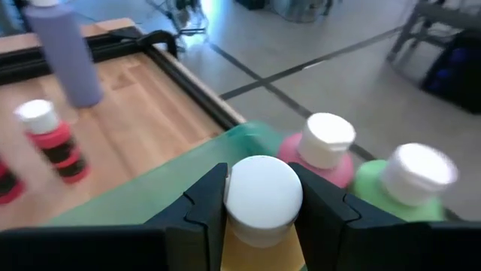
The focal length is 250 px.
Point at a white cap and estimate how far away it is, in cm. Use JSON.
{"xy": [419, 173], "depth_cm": 12.2}
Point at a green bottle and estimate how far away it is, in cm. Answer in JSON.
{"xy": [400, 184], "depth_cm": 12.9}
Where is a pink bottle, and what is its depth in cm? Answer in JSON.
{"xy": [314, 147], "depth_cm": 15.7}
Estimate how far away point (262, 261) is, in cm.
9.6
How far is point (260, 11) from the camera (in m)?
3.10
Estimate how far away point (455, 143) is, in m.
1.67
